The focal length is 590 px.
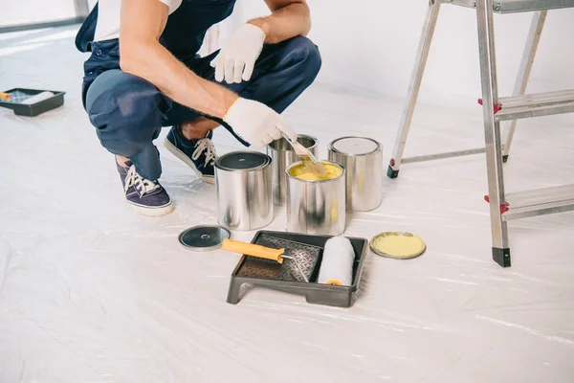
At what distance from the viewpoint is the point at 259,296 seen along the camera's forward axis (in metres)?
1.53

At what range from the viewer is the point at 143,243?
1797mm

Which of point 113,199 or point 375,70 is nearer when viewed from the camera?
point 113,199

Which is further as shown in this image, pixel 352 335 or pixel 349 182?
pixel 349 182

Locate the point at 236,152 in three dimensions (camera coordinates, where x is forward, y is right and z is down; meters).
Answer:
(1.93, -0.16, -0.13)

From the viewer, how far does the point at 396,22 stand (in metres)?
3.00

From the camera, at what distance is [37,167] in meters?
2.37

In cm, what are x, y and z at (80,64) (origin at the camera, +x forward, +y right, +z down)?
(391, -136, -84)

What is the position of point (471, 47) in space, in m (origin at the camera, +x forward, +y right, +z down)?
(2.79, 0.87, -0.68)

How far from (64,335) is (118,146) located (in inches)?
26.2

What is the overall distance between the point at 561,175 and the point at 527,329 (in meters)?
0.98

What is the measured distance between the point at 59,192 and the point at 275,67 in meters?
0.90

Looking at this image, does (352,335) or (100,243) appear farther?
(100,243)

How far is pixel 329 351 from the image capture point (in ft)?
4.33

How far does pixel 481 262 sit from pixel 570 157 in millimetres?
929

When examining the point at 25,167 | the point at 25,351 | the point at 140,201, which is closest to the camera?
the point at 25,351

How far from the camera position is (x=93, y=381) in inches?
49.3

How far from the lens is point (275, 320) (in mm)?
1434

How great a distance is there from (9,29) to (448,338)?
182 inches

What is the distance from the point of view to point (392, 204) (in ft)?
6.54

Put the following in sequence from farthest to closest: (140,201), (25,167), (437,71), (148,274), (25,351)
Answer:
(437,71)
(25,167)
(140,201)
(148,274)
(25,351)

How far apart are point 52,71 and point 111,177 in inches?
73.0

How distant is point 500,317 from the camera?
1407mm
